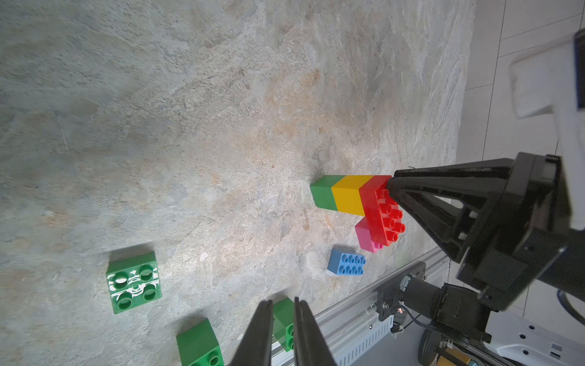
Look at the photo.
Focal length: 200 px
Prompt: Which sideways nudge to the yellow lego brick at (x=346, y=188) is the risky one with the green brick at (x=132, y=273) nearby, left or right from the camera's view?
Response: left

Prompt: If you slide a card upward over the picture from the bottom, which of the yellow lego brick at (x=346, y=188) or the green brick at (x=132, y=273) disappears sooner?
Response: the green brick

Prompt: After rotating the image 180 degrees, is the green brick at (x=132, y=273) on the right or left of the yellow lego brick at (x=346, y=188)?
Response: right

